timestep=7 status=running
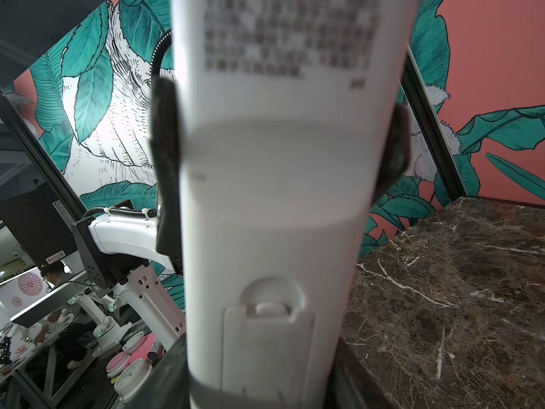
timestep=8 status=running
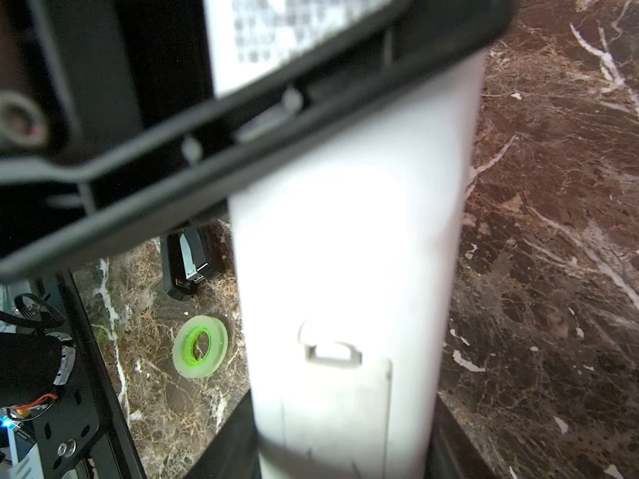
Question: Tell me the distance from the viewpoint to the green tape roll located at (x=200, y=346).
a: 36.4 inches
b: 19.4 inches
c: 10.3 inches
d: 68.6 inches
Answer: c

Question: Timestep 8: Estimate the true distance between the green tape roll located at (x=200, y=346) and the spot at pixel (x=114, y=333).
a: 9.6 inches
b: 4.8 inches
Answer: b

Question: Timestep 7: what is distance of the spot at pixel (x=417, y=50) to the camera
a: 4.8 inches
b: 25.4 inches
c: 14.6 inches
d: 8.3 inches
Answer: b

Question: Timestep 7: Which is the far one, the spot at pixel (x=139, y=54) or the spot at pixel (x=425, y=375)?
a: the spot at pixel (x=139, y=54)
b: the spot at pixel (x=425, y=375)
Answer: a

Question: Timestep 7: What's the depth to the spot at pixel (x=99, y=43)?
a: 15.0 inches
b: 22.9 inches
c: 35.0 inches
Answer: b

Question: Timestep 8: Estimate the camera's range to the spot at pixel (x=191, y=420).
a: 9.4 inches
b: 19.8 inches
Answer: a

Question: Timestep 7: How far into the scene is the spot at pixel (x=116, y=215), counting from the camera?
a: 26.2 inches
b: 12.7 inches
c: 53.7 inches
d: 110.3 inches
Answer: b

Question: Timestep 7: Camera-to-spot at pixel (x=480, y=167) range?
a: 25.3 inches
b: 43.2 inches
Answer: a

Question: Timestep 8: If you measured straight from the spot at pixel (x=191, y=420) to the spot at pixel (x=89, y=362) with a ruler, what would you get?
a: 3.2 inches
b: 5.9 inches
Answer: b

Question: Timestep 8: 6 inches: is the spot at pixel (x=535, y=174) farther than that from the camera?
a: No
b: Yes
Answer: b

